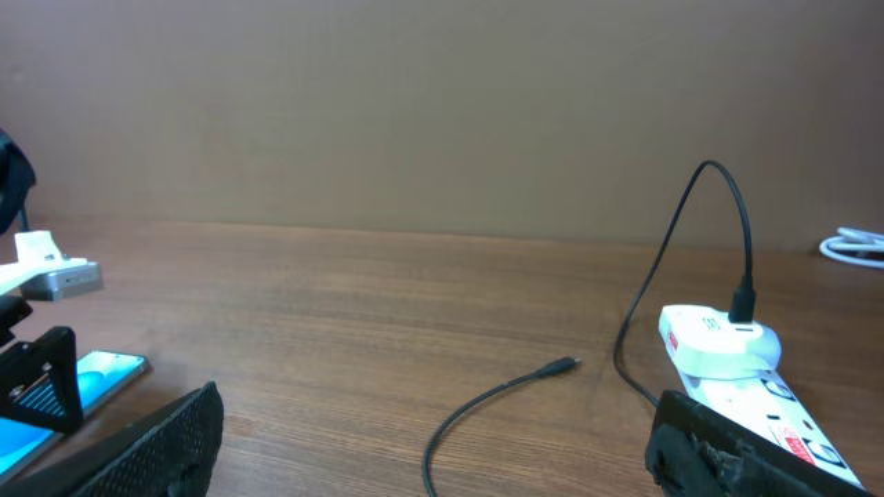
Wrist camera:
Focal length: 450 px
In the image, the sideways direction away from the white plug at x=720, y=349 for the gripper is left.
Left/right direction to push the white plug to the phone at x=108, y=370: left.
